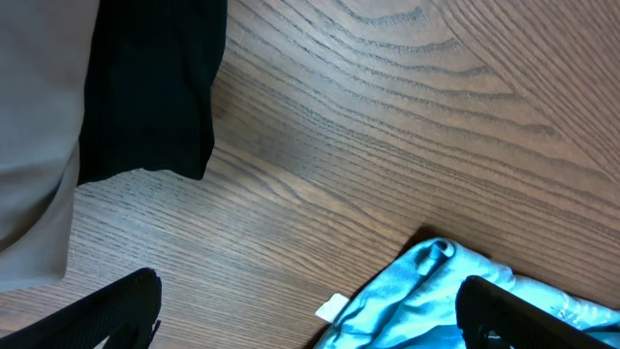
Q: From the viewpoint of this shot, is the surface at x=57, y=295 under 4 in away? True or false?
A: False
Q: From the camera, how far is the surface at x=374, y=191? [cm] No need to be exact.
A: 22 cm
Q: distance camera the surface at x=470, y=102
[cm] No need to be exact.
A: 21 cm
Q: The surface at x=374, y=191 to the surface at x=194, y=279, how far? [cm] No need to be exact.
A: 14 cm
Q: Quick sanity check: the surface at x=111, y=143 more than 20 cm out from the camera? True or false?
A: False
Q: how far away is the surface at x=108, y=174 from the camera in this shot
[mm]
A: 123 mm
